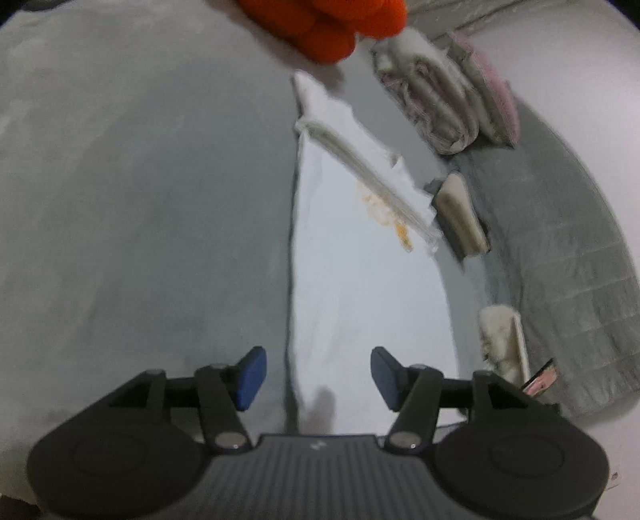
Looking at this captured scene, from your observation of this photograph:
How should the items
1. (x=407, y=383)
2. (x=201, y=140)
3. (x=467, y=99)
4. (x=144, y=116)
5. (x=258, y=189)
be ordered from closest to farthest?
1. (x=407, y=383)
2. (x=144, y=116)
3. (x=201, y=140)
4. (x=258, y=189)
5. (x=467, y=99)

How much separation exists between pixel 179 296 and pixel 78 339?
0.193ft

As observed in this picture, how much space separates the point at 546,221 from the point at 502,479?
121.1cm

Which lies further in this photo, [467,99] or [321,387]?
[467,99]

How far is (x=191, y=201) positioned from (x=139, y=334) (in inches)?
3.41

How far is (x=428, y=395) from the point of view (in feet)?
0.260

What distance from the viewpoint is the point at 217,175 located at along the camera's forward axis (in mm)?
189

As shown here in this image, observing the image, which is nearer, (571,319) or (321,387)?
(321,387)

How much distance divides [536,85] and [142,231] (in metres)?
2.127

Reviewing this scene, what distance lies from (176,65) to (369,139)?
14.44 inches

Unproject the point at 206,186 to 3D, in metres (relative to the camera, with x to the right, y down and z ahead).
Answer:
(-0.072, -0.064, 0.180)

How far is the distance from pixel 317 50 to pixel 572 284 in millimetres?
1019

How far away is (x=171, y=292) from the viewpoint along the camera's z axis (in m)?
0.140

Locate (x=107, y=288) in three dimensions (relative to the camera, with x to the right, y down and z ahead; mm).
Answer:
(-96, 2, 113)

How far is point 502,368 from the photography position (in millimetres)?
625

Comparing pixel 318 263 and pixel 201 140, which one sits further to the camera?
pixel 318 263

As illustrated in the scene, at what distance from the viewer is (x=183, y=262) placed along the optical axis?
0.151 metres

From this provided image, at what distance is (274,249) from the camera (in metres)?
0.212

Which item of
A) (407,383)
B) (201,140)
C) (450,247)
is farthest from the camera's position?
(450,247)

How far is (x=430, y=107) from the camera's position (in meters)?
0.986

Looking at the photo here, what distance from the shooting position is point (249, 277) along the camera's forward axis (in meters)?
0.186

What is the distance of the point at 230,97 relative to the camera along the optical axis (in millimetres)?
229

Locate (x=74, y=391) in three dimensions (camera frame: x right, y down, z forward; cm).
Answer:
(-9.9, 4.3, 8.7)
